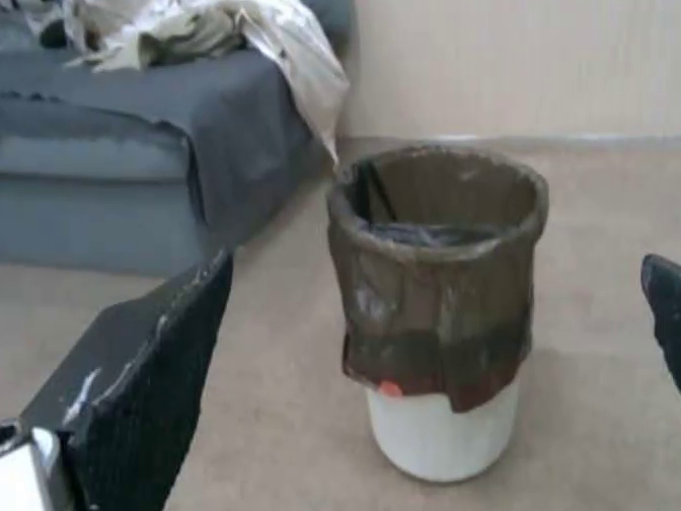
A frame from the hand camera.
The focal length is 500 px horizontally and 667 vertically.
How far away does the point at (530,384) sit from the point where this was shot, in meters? 0.685 m
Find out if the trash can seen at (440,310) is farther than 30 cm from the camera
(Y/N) Y
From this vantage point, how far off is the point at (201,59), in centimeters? 119.1 cm
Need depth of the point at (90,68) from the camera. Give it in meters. 1.232 m
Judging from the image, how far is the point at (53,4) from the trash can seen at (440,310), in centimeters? 163.3 cm
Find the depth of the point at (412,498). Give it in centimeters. 56.4 cm
